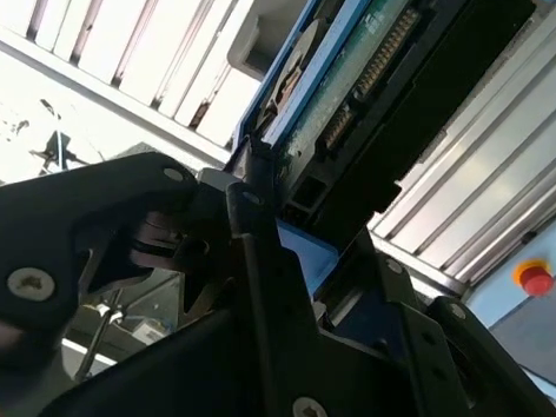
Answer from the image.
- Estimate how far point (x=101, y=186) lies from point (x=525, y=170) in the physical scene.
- 471 mm
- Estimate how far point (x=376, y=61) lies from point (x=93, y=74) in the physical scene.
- 374 mm
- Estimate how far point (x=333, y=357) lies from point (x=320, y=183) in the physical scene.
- 53 mm
